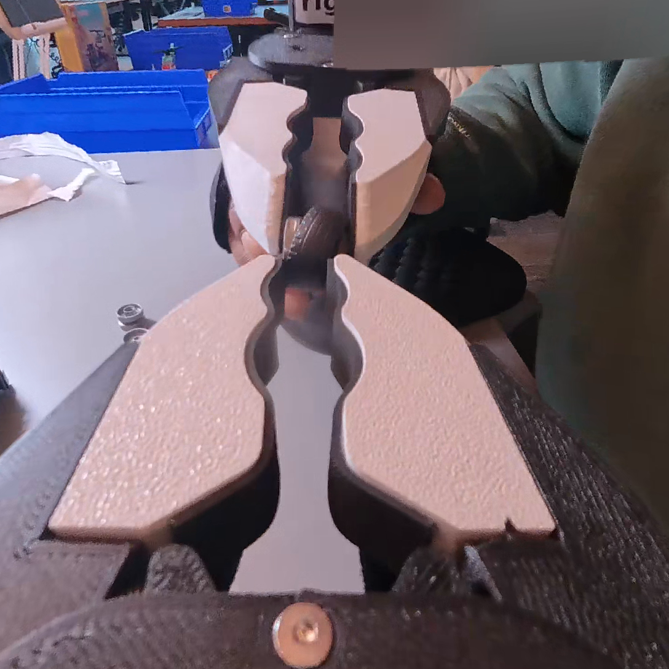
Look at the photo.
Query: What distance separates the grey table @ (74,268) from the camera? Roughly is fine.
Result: ~15 inches
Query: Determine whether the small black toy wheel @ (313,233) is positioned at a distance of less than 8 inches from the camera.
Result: Yes
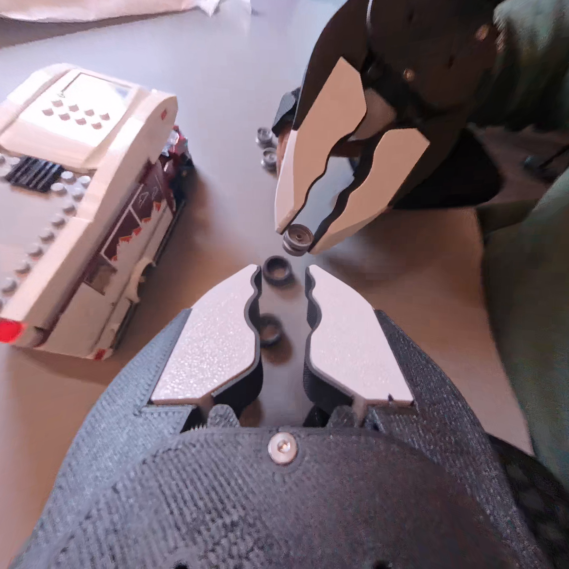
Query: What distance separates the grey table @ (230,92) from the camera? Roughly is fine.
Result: ~11 inches
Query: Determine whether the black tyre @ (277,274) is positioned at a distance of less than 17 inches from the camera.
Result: Yes
